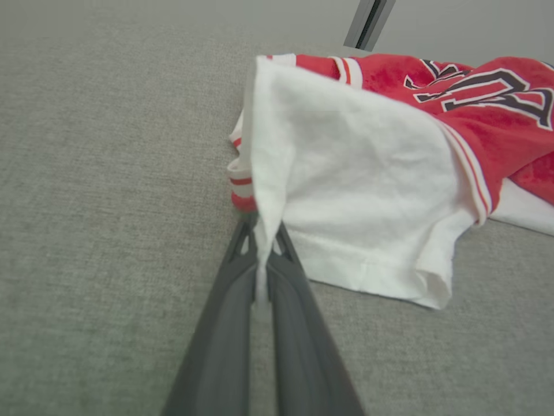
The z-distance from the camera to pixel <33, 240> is 10.7 cm.
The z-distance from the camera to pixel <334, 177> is 11.4 cm.
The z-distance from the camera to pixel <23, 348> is 8.8 cm.
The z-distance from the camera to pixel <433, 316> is 12.6 cm.
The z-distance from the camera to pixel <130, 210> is 12.4 cm.
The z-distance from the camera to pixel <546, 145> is 16.9 cm.
